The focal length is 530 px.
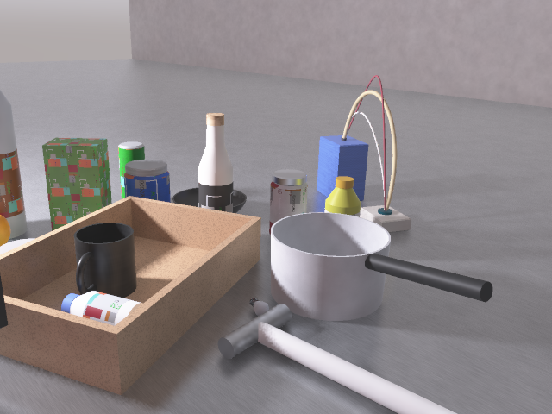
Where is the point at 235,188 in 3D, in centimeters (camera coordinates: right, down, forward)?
(-9.9, -4.4, 127.2)

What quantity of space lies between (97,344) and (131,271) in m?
0.212

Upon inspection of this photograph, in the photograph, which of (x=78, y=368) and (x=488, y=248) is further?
(x=488, y=248)

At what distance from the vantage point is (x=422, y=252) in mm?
945

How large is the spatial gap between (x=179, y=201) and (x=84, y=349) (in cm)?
56.2

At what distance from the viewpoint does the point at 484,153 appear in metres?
1.698

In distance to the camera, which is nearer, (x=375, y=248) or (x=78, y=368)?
(x=78, y=368)

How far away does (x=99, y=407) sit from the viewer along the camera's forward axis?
53.8 cm

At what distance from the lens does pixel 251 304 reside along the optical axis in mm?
732

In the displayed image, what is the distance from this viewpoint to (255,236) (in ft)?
2.817

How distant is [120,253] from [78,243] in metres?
0.058

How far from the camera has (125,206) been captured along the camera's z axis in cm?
93.0

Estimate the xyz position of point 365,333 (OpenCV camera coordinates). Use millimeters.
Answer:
(115, 163, 690)

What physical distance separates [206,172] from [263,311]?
284 millimetres

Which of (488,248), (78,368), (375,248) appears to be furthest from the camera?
(488,248)

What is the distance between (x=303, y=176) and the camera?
93.2cm

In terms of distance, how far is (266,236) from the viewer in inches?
38.96
